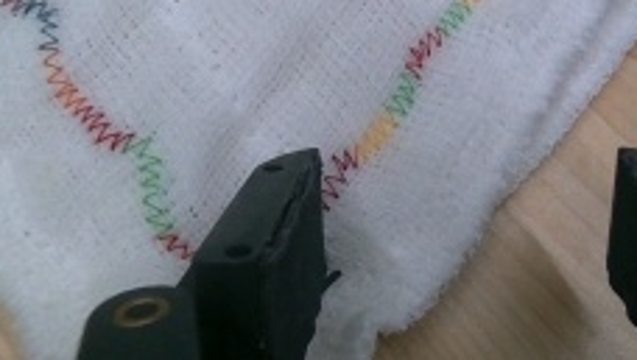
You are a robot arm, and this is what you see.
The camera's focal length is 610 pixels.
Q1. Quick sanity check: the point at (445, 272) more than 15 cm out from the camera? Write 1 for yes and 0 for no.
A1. 0

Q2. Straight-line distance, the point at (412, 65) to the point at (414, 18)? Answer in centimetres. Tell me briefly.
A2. 1.1 cm or so.

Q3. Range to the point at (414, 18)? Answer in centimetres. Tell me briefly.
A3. Approximately 12.7 cm.

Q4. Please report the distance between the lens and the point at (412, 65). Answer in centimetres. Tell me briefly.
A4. It's about 12.3 cm away.

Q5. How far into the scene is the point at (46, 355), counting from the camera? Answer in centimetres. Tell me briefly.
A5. That's 10.6 cm.

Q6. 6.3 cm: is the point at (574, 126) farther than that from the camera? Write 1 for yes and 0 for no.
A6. 1

